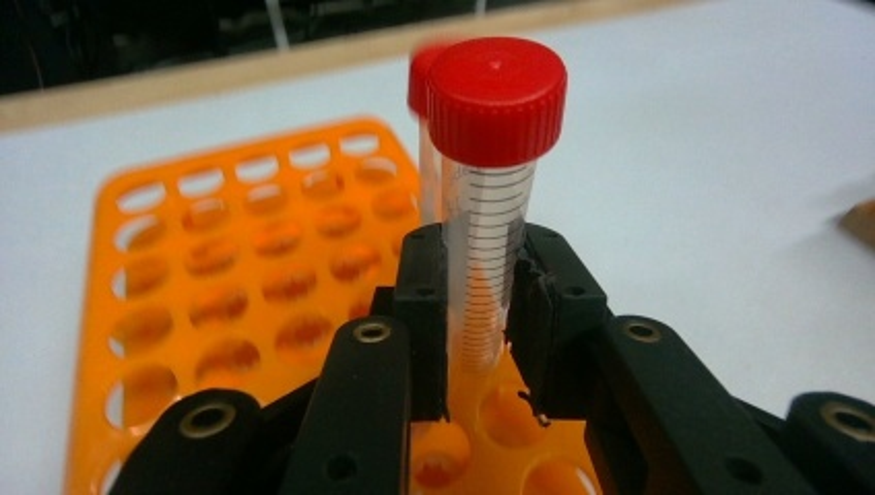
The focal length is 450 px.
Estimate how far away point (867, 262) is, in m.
0.219
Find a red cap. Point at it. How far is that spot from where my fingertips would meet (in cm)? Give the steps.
Where the fingertips would meet: at (475, 278), depth ≈ 11.4 cm
Red cap: at (496, 77), depth ≈ 5.6 cm
Ahead = object depth - fingertip depth = 5.6 - 11.4 = -5.8 cm
Right of the fingertips ≈ -0.2 cm
Down from the fingertips ≈ -2.9 cm
Distance = √(ahead² + right² + down²) = √((-5.8)² + (-0.2)² + (-2.9)²) = 6.5 cm
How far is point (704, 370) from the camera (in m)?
0.063
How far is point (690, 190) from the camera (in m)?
0.255
